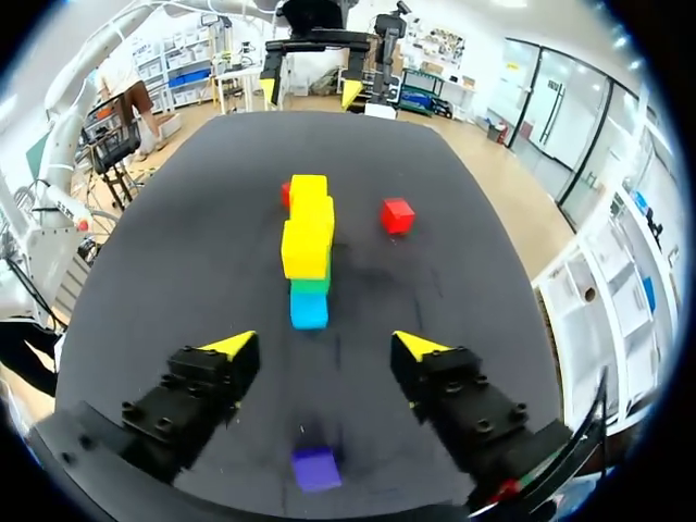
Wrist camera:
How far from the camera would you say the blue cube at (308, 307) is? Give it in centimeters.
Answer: Its depth is about 18.5cm.
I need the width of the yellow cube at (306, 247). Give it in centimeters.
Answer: About 3.1cm.
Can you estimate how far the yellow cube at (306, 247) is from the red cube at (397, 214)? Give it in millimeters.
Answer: About 158mm.
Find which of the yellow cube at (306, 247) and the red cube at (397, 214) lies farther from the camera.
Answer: The red cube is farther.
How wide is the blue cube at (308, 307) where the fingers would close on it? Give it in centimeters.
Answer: I'd say 3.0cm.
